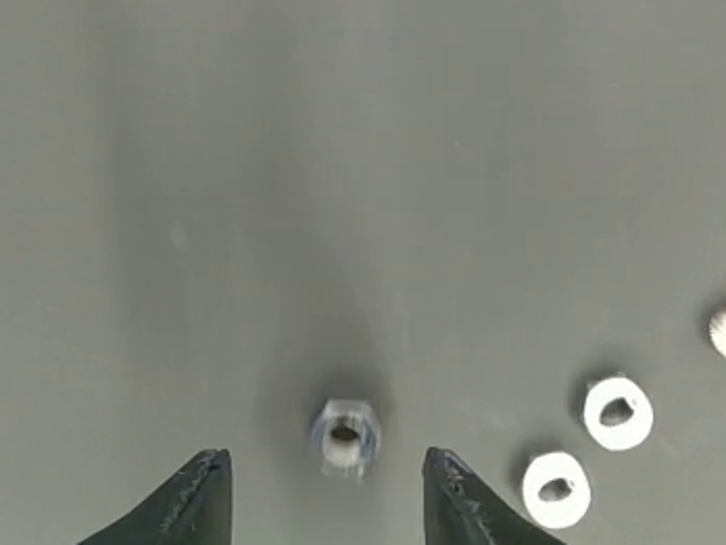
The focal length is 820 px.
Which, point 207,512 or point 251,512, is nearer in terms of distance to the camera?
point 207,512

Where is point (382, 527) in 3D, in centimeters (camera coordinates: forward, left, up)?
(16.9, -0.4, -5.4)

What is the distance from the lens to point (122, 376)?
0.524 feet

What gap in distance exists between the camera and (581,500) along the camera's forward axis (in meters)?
0.169

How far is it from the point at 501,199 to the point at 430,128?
0.76 inches

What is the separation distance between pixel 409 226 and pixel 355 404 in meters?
0.037

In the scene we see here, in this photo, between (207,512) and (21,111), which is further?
(21,111)

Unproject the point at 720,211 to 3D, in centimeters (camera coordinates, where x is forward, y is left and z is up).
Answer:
(16.5, -7.0, 1.1)

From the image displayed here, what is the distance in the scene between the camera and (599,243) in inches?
6.44

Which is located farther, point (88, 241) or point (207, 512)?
point (88, 241)

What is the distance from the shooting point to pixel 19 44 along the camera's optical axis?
0.489 feet

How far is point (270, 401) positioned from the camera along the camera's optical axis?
0.163 metres

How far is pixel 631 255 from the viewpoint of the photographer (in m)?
0.165

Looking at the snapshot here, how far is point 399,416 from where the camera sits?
0.544ft

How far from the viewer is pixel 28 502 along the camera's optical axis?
0.162m

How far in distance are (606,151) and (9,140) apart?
0.369ft

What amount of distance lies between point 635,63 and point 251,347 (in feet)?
0.296

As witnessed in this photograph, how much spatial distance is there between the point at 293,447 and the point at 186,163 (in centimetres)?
6.0

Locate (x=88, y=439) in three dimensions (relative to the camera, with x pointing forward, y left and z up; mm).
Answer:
(161, 56, -34)

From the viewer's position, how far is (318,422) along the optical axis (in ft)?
0.538
